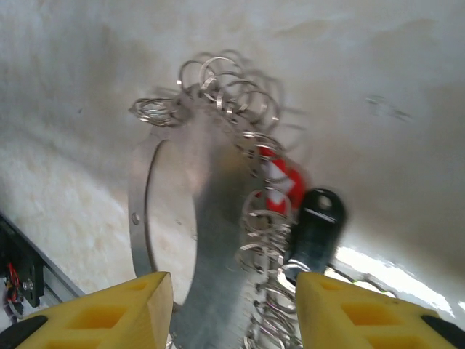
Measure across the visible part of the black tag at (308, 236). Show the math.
Real size ~ 2.1 cm
Edge pixels: (290, 230), (336, 246)
Apparent size = sqrt((336 - 290)**2 + (246 - 230)**2) = 49 px
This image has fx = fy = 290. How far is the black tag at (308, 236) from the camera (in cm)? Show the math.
Depth = focal length * real size / apparent size = 290 * 2.1 / 49 = 12.4 cm
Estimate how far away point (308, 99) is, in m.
0.124
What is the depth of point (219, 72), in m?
0.150
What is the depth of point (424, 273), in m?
0.107
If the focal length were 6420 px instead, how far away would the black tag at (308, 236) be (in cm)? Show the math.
Depth = focal length * real size / apparent size = 6420 * 2.1 / 49 = 275.1 cm
